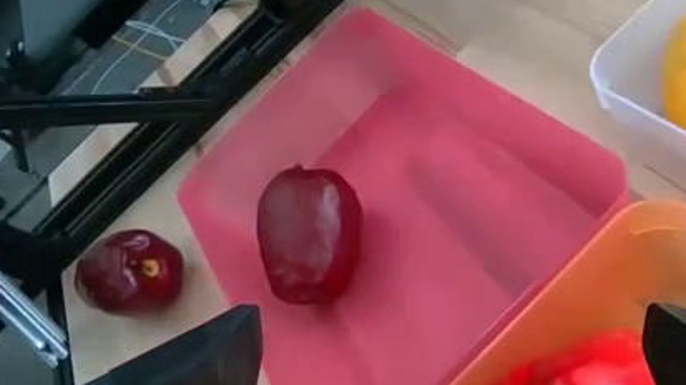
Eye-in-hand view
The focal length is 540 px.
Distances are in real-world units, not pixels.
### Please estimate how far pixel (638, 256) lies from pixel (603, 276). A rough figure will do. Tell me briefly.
That's roughly 20 millimetres.

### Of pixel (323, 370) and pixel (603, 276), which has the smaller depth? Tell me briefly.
Pixel (603, 276) is closer to the camera.

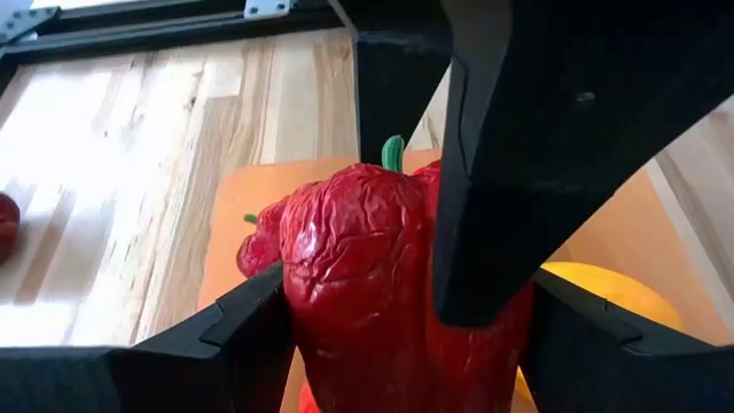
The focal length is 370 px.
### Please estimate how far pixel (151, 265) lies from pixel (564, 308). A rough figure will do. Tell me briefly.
That's roughly 305 millimetres.

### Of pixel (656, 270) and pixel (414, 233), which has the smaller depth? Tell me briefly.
Pixel (414, 233) is closer to the camera.

